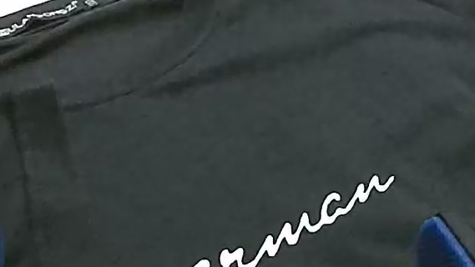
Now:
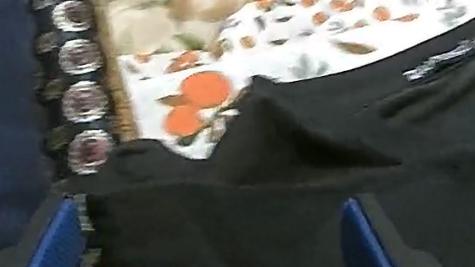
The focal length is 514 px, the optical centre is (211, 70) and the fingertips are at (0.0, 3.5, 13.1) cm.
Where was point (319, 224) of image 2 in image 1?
out of view
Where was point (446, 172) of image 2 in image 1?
[2, 115]
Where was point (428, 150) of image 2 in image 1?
out of view
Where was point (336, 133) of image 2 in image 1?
out of view
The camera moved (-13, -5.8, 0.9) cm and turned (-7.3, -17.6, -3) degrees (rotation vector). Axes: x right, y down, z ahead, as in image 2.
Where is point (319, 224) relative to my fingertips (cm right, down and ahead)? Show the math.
Match in image 1: out of view, so can't triangulate
Depth by eye ≈ 19.5 cm
Right of the camera ≈ 4.3 cm
Down from the camera ≈ 6.1 cm
Offset = (right, down, depth) - fingertips = (4.3, 6.1, 19.5) - (0.0, 3.5, 13.1) = (4.3, 2.6, 6.4) cm
Would the fingertips close on that exact spot? no
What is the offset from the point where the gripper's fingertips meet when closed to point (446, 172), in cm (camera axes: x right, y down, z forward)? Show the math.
Match in image 1: (2, 115)
Lens distortion: too large to triangulate
Depth by eye ≈ 21.4 cm
Right of the camera ≈ 10.7 cm
Down from the camera ≈ 4.6 cm
Offset = (right, down, depth) - fingertips = (10.7, 4.6, 21.4) - (0.0, 3.5, 13.1) = (10.7, 1.1, 8.3) cm
Would the fingertips close on that exact spot? no
